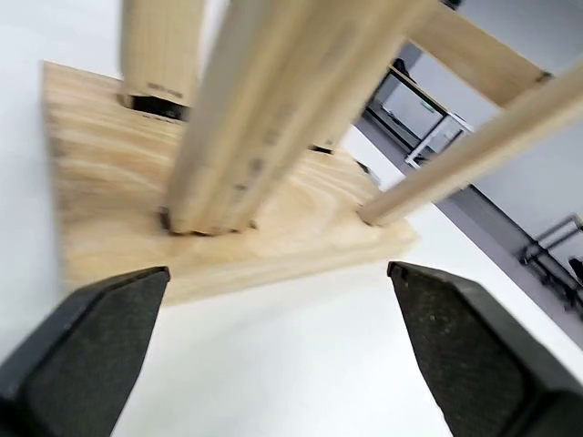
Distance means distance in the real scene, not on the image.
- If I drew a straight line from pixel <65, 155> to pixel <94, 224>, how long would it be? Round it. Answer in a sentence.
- distance from pixel <65, 155> to pixel <94, 224> is roughly 5cm
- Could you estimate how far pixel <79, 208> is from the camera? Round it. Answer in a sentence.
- The range from the camera to pixel <79, 208> is 12cm.
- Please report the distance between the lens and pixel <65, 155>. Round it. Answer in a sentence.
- The camera sees pixel <65, 155> at a depth of 13cm.
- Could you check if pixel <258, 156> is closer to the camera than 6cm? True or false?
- False.
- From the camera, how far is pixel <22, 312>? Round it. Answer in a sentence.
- The distance from the camera to pixel <22, 312> is 10cm.
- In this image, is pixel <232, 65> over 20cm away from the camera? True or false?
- False.
